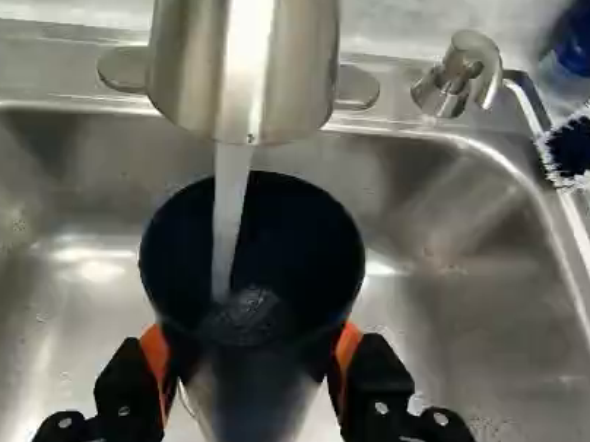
Q1. Which of the point at column 101, row 187 and the point at column 246, row 126 is at the front, depth-wise?
A1. That would be the point at column 246, row 126.

Q2. Which of the point at column 171, row 86 and the point at column 75, row 121 is at the front, depth-wise?
A2. That would be the point at column 171, row 86.

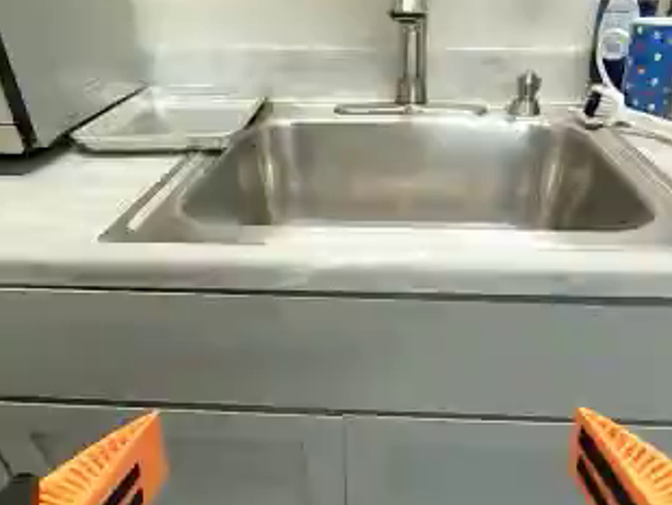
Q3. Which of the point at column 592, row 495 and the point at column 538, row 395 is at the front, depth-wise?
A3. That would be the point at column 592, row 495.

Q4. Which of the point at column 81, row 198 and the point at column 564, row 22 is at the front, depth-wise?
A4. That would be the point at column 81, row 198.

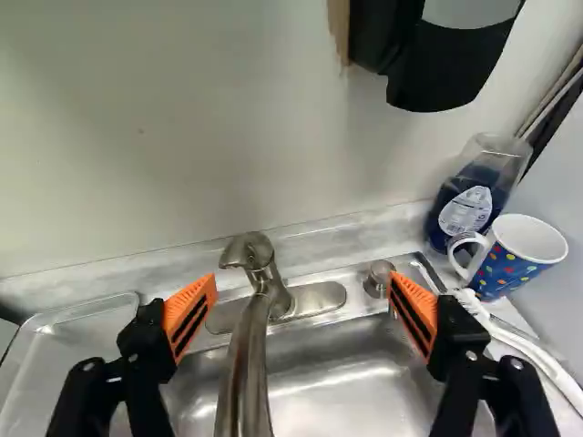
Q5. Which of the point at column 127, row 66 and the point at column 352, row 221 is at the front, depth-wise?
A5. That would be the point at column 127, row 66.

Q6. Which of the point at column 489, row 160 and the point at column 424, row 328 is at the front, depth-wise?
A6. That would be the point at column 424, row 328.

